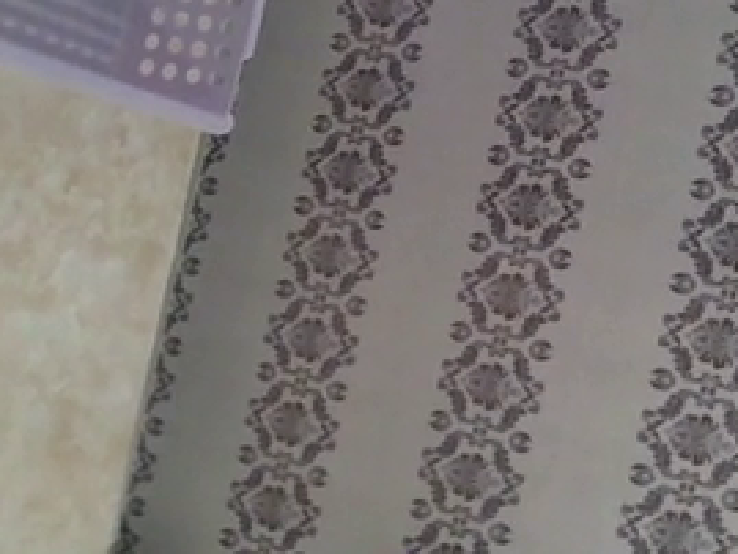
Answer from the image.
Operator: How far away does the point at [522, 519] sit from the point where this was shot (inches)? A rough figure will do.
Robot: 27 in
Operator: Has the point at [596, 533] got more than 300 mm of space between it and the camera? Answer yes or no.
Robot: yes
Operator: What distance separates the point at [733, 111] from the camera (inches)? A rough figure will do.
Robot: 26 in
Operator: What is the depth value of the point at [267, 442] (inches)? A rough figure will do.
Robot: 30 in
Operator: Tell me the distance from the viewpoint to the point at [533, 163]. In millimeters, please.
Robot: 700 mm
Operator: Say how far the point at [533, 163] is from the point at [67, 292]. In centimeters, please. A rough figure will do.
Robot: 30 cm
